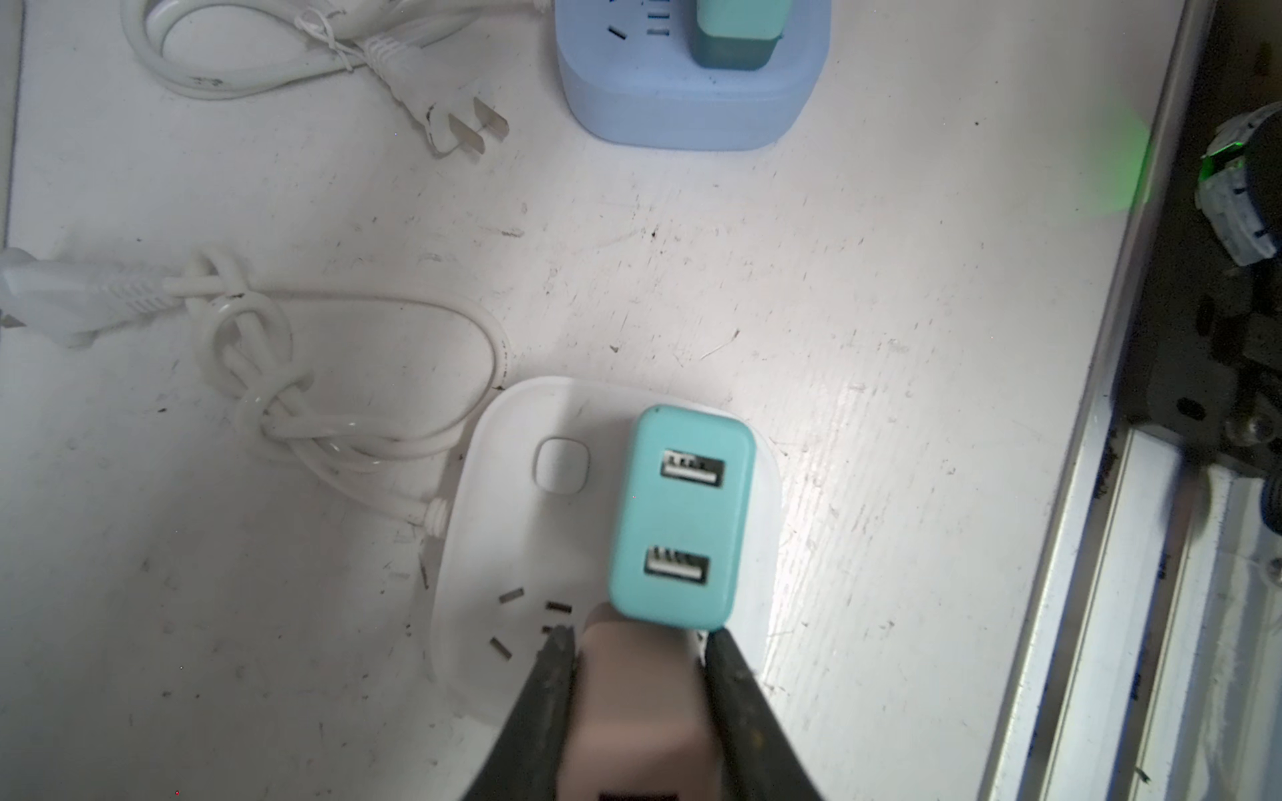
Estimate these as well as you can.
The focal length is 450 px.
1. will need to grip the teal plug near (688, 485), how wide is it
In centimetres, please. No need to be exact.
About 3 cm across.
